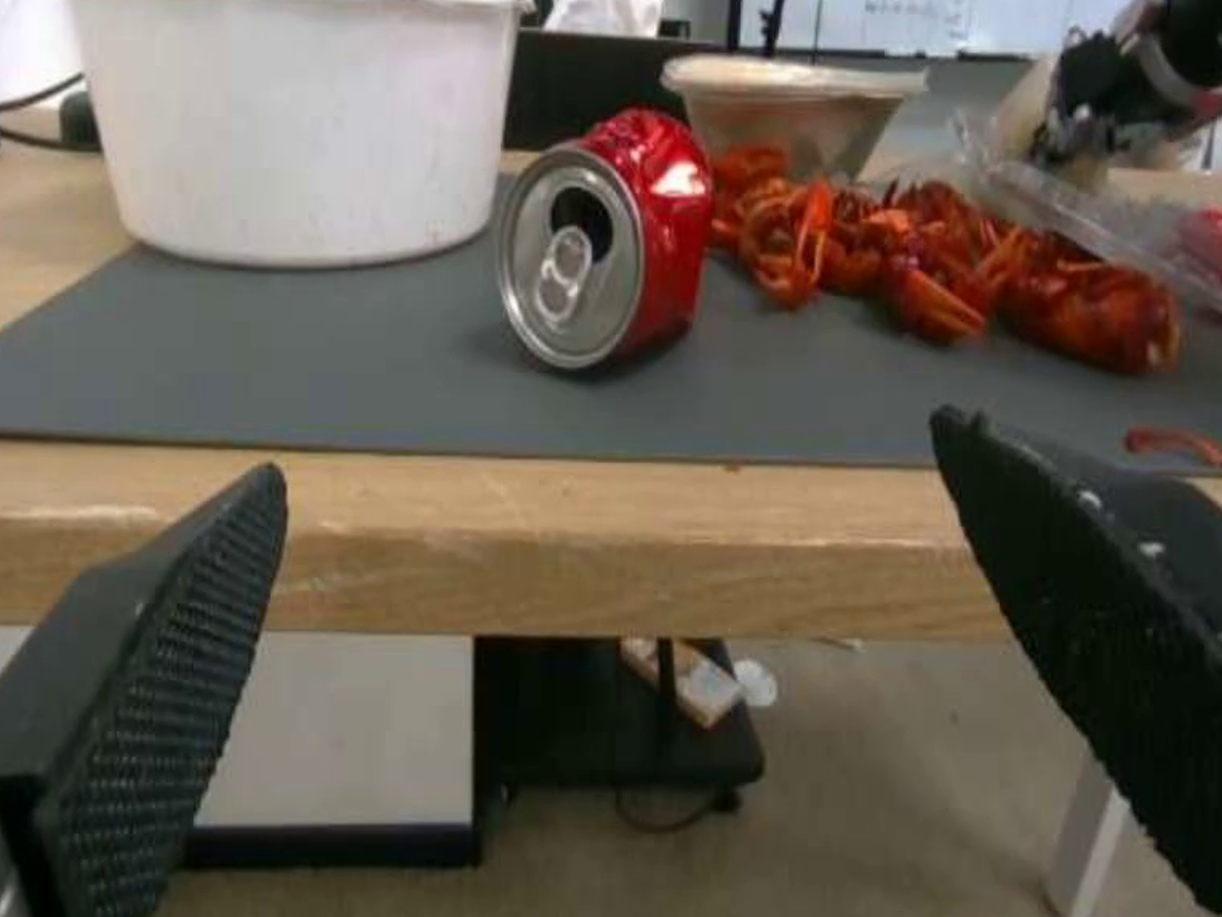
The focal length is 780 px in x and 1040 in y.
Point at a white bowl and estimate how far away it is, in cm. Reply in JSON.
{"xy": [291, 119], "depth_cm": 31.2}
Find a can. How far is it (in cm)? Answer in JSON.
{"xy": [600, 231], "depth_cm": 24.7}
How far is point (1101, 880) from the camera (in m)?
1.061
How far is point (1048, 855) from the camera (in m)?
1.153
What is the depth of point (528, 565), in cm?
18.3
